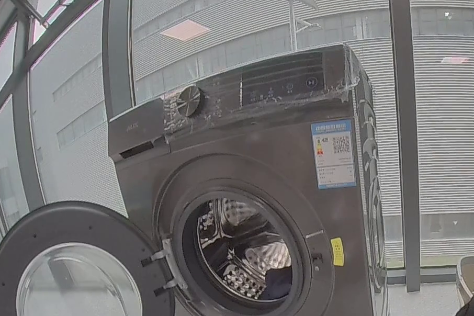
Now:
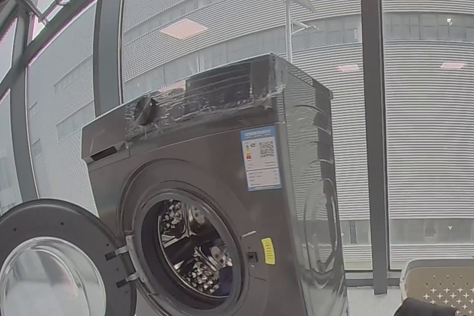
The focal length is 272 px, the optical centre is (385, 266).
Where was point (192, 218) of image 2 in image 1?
[225, 220]
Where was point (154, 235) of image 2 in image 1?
[193, 237]
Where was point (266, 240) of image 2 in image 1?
[336, 241]
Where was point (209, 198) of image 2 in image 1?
[268, 196]
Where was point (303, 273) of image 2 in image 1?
[371, 273]
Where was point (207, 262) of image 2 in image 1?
[242, 265]
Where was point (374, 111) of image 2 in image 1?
[404, 105]
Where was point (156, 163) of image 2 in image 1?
[203, 159]
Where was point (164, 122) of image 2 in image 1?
[216, 113]
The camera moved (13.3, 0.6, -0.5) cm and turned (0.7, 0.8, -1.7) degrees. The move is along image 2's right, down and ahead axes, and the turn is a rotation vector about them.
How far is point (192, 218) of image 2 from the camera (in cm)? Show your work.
In image 1: (225, 220)
Lens distortion: too large to triangulate
Depth ~ 83.2 cm
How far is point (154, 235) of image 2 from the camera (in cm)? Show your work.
In image 1: (193, 237)
Lens distortion: too large to triangulate
Depth ~ 58.0 cm
